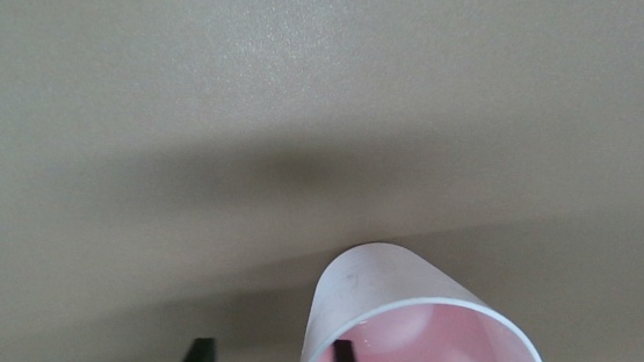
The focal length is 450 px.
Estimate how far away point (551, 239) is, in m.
0.206
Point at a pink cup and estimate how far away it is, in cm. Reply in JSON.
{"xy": [432, 347], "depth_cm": 20.0}
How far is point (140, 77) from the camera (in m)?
0.188
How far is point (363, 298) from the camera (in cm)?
13.8
